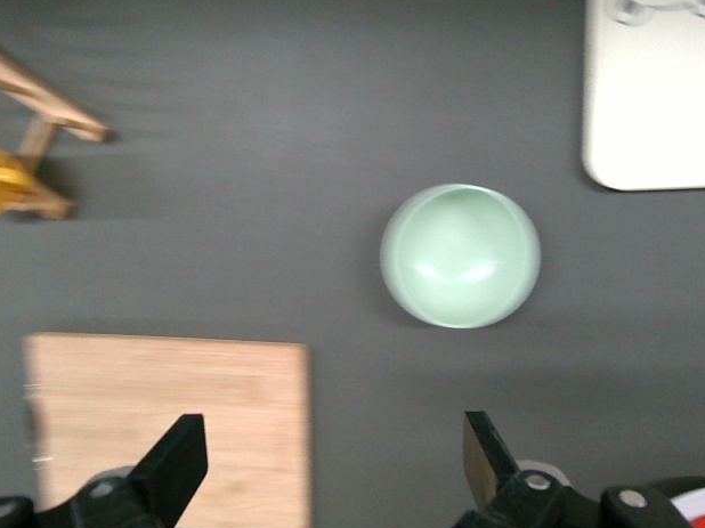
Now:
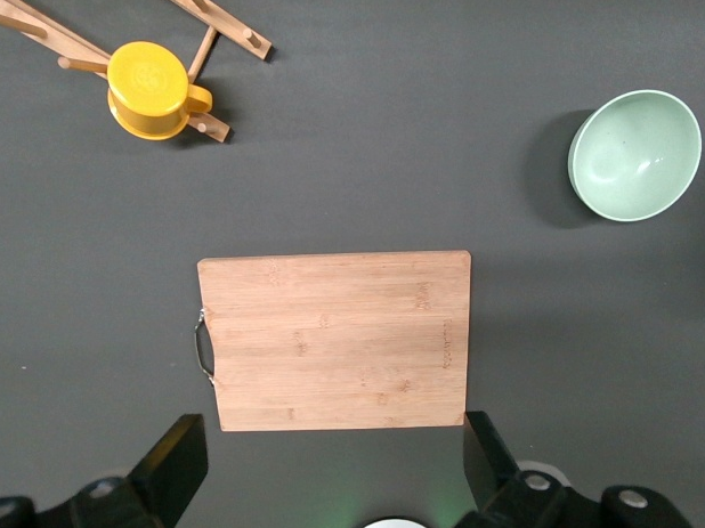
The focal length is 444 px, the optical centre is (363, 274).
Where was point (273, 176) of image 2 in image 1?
[107, 254]
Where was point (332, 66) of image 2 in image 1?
[164, 150]
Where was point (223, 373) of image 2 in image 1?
[54, 453]
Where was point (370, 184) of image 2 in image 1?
[201, 267]
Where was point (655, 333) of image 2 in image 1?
[523, 454]
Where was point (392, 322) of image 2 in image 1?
[222, 415]
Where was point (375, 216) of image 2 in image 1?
[207, 300]
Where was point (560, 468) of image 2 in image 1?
out of view
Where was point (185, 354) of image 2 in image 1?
[18, 429]
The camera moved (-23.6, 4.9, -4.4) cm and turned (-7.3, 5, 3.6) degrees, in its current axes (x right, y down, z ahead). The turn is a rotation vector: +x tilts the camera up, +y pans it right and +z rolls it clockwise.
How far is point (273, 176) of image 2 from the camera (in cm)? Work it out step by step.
In image 1: (107, 254)
Lens distortion: small
Corrected for the turn = (107, 254) rotated by (7.3, -5, -3.6) degrees = (46, 213)
Shift in x = 46 - 273 = -227 px
Pixels from centre = 46 - 363 = -317 px
Depth = (focal length * move right - pixels from centre * move ahead) / shift = (444 * (-23.6) - (-317) * (-4.4)) / (-227) = (-10478.4 - 1394.8) / (-227) = -11873.2 / (-227) = 52.3 cm
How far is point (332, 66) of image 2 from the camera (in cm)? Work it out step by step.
In image 1: (164, 150)
Lens distortion: small
Corrected for the turn = (164, 150) rotated by (7.3, -5, -3.6) degrees = (95, 94)
Shift in x = 95 - 332 = -237 px
Pixels from centre = 95 - 363 = -268 px
Depth = (focal length * move right - pixels from centre * move ahead) / shift = (444 * (-23.6) - (-268) * (-4.4)) / (-237) = (-10478.4 - 1179.2) / (-237) = -11657.6 / (-237) = 49.2 cm
